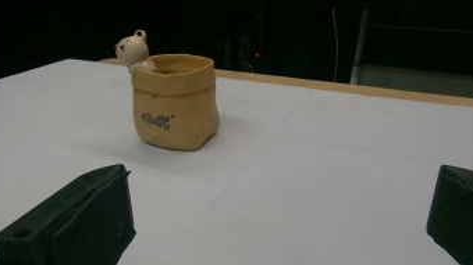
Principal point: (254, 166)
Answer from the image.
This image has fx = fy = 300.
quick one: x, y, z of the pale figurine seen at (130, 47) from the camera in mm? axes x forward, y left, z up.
[258, 106, 102]

